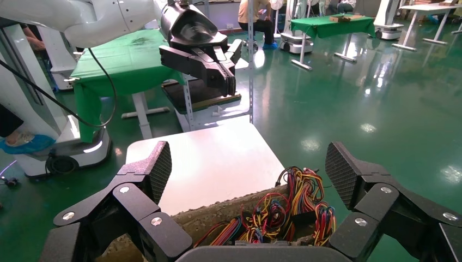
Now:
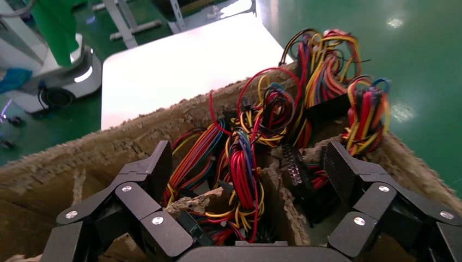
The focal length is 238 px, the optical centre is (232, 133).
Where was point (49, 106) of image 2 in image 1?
[51, 172]
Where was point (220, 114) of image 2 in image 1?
[238, 213]
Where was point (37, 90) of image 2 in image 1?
[47, 157]
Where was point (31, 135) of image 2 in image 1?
[24, 198]
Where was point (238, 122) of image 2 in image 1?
[251, 220]
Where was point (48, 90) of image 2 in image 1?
[56, 158]
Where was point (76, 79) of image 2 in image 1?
[85, 151]
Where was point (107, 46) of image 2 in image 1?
[117, 123]
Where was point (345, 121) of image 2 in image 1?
[314, 227]
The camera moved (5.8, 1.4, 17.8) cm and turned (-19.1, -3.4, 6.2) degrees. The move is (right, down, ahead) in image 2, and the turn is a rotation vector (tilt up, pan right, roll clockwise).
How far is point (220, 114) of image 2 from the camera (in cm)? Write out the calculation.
Same point in image 1: (238, 213)
Lens distortion: small
With the camera's turn undone = (238, 213) rotated by (19.1, 3.4, -6.2) degrees = (256, 129)
Disparity in x = 256 − 220 = 36 px
Pixels from centre = 256 − 232 = 24 px
Depth = (focal length × move right − pixels from centre × move ahead) ÷ disparity = (238 × 5.8 − 24 × 17.8) ÷ 36 = (1380.4 − 427.2) ÷ 36 = 953.2 ÷ 36 = 26.5 cm
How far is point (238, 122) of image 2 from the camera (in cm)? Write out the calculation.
Same point in image 1: (251, 220)
Lens distortion: small
With the camera's turn undone = (251, 220) rotated by (19.1, 3.4, -6.2) degrees = (268, 134)
Disparity in x = 268 − 238 = 30 px
Pixels from centre = 268 − 232 = 36 px
Depth = (focal length × move right − pixels from centre × move ahead) ÷ disparity = (238 × 5.8 − 36 × 17.8) ÷ 30 = (1380.4 − 640.8) ÷ 30 = 739.6 ÷ 30 = 24.7 cm
